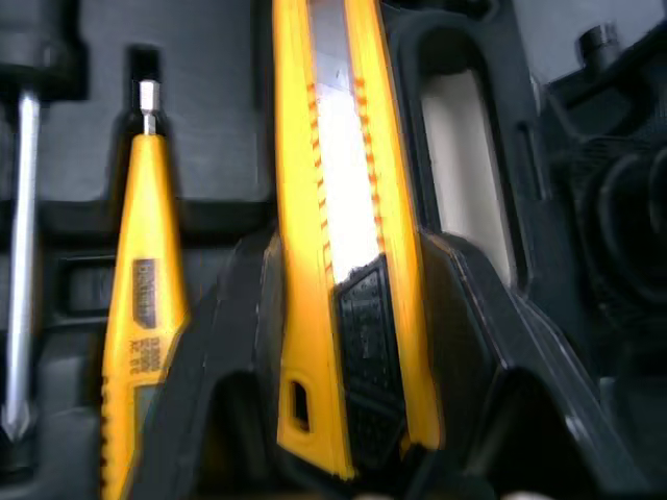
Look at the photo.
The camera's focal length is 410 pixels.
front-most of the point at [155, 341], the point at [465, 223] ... the point at [155, 341]
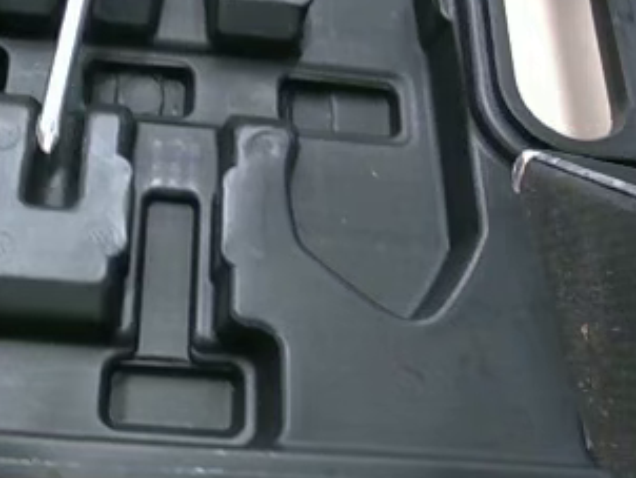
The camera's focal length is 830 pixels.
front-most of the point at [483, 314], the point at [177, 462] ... the point at [177, 462]
